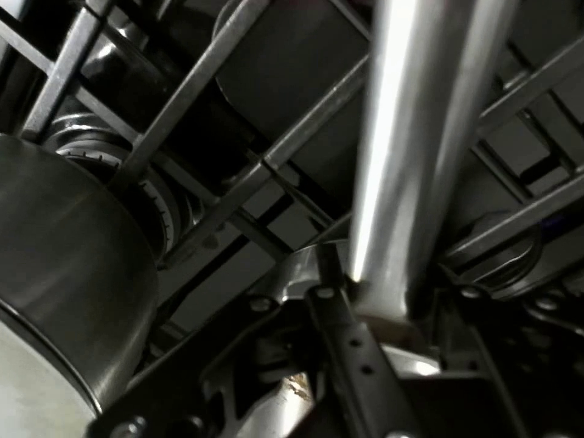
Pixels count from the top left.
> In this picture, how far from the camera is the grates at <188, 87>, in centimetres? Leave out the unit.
20.2
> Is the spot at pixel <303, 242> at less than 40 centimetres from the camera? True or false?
True
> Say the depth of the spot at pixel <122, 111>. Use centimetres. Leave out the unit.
23.5
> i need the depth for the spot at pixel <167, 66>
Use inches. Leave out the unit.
9.9
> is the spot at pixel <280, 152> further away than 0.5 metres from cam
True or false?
False
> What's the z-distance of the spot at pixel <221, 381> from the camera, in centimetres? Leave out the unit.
10.1
